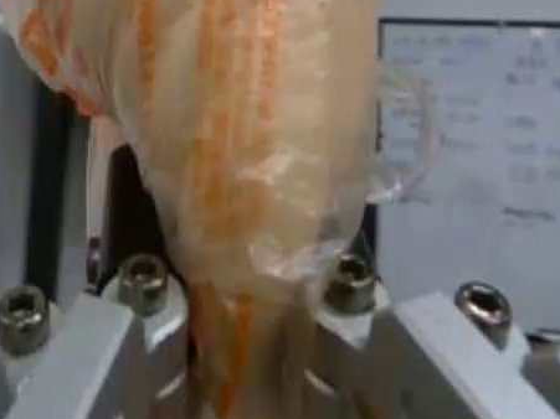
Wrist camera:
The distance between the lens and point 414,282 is 8.9 feet.
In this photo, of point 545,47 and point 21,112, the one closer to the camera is point 21,112.
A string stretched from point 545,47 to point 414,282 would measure 3.0 feet.
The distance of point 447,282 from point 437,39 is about 2.5 feet.
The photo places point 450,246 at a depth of 9.0 feet.
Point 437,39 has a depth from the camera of 9.0 feet.
